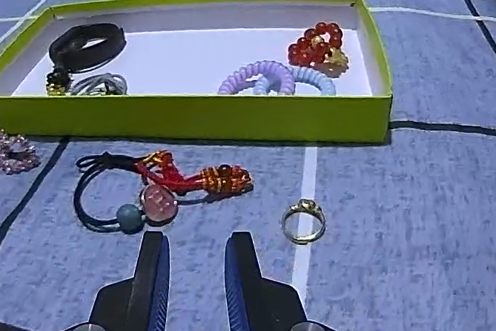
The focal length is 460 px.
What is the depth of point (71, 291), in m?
0.200
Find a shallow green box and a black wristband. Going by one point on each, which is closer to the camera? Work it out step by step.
Shallow green box: pixel (346, 118), depth ≈ 24.4 cm
Black wristband: pixel (70, 54), depth ≈ 34.6 cm
Compare the depths: 24.4 < 34.6
Closer to the camera: shallow green box
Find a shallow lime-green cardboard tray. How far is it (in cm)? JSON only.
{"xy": [116, 118], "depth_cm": 27.3}
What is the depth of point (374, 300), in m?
0.176
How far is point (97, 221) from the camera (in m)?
0.229
